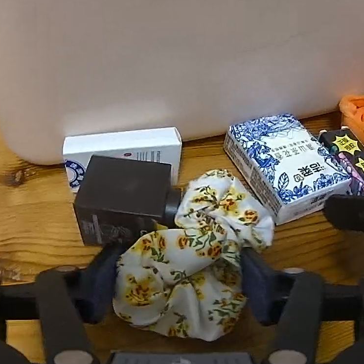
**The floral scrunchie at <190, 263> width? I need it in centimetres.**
I'd say 4.6 cm.

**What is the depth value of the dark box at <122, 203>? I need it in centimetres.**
It's about 15.1 cm away.

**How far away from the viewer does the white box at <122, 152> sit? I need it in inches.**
7.0 in from the camera.

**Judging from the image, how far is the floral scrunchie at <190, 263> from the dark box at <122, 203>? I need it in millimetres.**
I'd say 40 mm.

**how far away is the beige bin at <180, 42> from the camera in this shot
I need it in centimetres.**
Approximately 15.9 cm.

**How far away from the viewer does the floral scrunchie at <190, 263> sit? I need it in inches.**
Estimated at 5.2 in.

